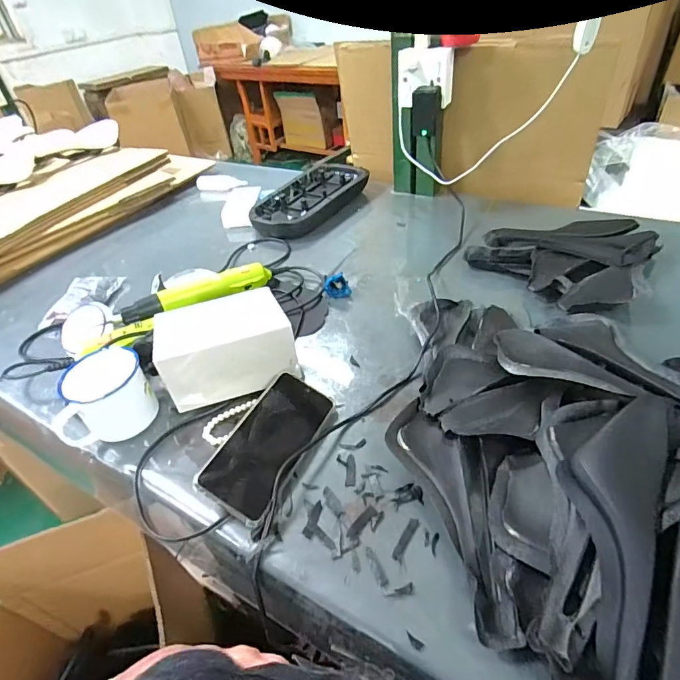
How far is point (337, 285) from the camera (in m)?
0.679
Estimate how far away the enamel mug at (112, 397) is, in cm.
51.8
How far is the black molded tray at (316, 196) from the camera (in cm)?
93.7
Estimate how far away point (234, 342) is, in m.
0.508
